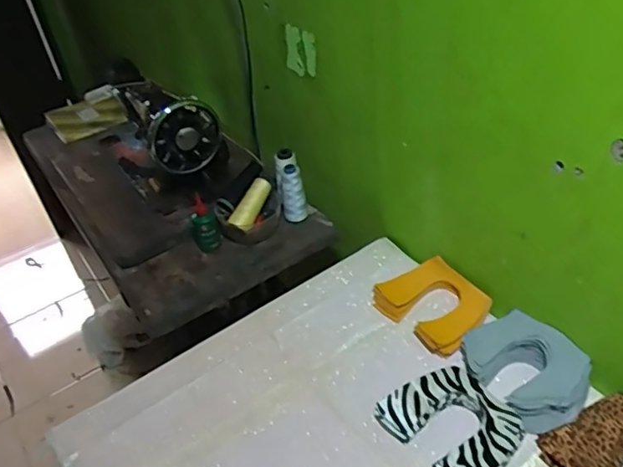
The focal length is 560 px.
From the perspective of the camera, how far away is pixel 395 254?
3.152ft

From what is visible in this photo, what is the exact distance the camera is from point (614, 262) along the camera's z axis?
2.068 feet

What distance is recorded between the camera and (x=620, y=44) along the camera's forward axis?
0.53 m

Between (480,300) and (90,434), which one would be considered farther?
(480,300)

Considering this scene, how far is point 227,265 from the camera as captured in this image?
39.37 inches

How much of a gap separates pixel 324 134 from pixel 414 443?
57.6 cm

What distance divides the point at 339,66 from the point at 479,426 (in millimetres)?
589

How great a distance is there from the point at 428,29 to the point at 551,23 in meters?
0.17

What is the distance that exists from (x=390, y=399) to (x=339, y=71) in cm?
53.2

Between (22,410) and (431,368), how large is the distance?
138.3cm

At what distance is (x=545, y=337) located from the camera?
2.501 feet

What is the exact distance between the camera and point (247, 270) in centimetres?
99.9

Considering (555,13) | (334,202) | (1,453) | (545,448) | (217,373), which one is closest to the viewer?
(555,13)

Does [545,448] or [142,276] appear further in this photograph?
[142,276]

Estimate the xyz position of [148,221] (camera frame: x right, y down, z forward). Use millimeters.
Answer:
(-310, -23, 1068)

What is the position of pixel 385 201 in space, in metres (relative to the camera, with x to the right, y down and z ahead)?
(0.129, -0.056, 0.975)

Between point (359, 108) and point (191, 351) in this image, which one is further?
point (359, 108)

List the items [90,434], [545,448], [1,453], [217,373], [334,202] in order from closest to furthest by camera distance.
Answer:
1. [545,448]
2. [90,434]
3. [217,373]
4. [334,202]
5. [1,453]

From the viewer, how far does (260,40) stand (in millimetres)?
1080

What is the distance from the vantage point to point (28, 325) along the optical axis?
1876mm

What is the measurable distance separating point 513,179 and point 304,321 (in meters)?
0.38

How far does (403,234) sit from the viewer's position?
0.98m

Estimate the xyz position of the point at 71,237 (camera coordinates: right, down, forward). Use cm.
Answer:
(-99.3, 1.6, 232.2)
